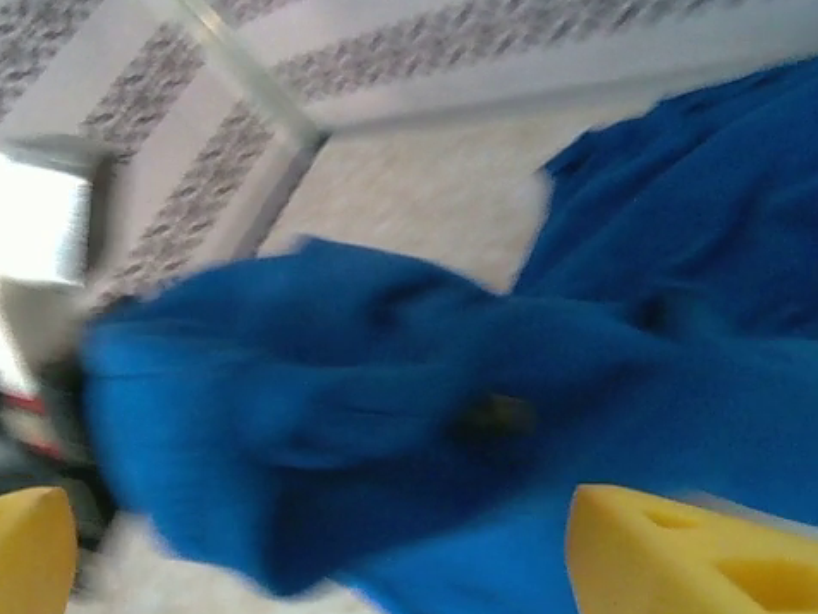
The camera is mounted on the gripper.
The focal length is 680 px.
lateral move to align with the blue cloth @ (275, 403): left: 0.9cm
remaining gripper advance to the blue cloth @ (275, 403): 5.2cm
